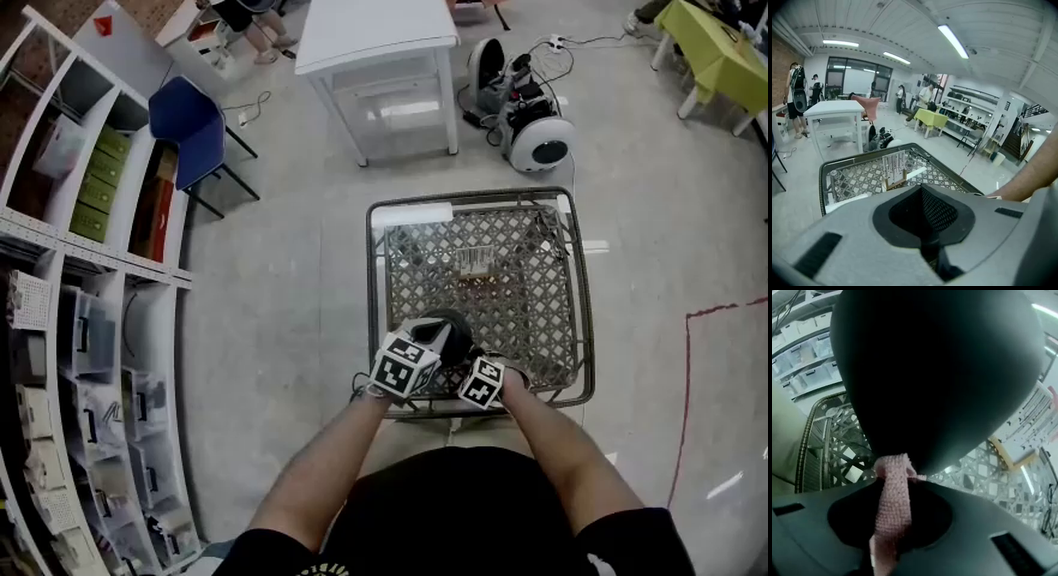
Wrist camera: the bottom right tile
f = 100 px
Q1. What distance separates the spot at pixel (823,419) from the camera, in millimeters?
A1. 169 mm.

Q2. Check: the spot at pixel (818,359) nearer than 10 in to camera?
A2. No.

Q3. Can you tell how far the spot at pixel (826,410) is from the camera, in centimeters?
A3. 18.1 cm.

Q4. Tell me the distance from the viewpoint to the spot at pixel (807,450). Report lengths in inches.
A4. 4.6 in.

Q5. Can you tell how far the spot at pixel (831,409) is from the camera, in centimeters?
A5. 18.5 cm.

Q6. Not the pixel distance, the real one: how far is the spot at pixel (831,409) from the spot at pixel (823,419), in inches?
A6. 1.3 in.

